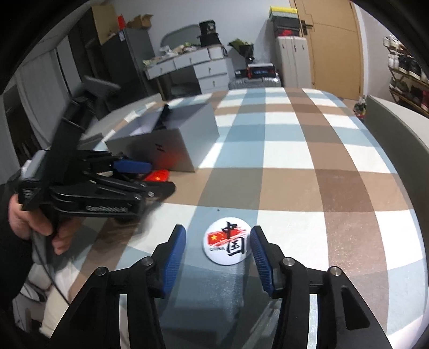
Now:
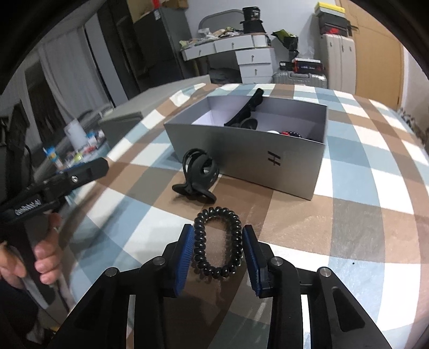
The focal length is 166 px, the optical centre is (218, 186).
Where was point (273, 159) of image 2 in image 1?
[159, 148]
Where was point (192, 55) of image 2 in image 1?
[155, 73]
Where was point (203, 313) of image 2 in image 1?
[116, 249]
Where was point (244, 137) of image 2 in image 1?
[143, 137]
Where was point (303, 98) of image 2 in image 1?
[231, 100]
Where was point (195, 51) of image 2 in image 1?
[157, 69]
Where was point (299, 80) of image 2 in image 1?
[253, 85]
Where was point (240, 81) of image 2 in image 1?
[198, 93]
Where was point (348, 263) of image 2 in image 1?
[215, 210]
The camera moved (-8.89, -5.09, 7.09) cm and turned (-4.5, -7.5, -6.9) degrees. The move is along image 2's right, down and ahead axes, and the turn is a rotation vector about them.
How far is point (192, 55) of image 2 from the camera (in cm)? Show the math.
Match in image 1: (155, 73)
Lens distortion: too large to triangulate
Depth ≈ 137.3 cm
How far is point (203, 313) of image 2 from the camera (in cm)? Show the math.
Match in image 1: (116, 249)
Lens distortion: too large to triangulate
Depth ≈ 9.7 cm
